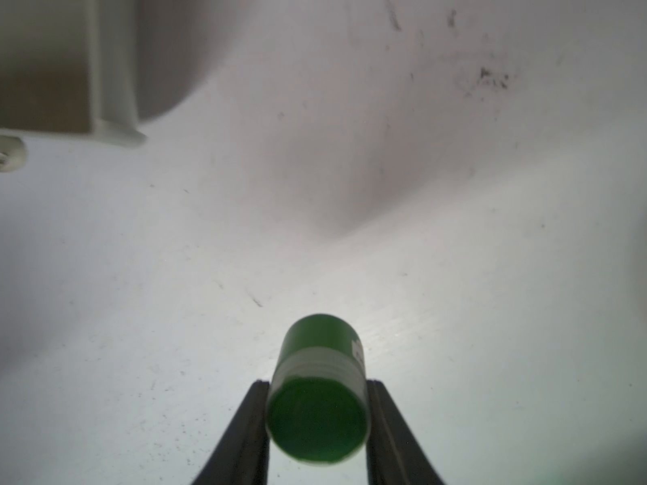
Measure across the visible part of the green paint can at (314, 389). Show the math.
Physical size ≈ 2.9 cm
Edge pixels: (270, 389), (366, 389)
Apparent size = 366 - 270 = 96 px
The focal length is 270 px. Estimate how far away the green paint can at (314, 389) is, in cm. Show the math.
Distance from the camera = focal length · physical size / apparent size = 270 · 2.9 / 96 = 8.2 cm
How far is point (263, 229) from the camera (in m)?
0.19
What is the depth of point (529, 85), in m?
0.15
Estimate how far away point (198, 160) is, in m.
0.19
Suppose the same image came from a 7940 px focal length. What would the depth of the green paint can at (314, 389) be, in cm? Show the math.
Distance from the camera = focal length · physical size / apparent size = 7940 · 2.9 / 96 = 239.9 cm
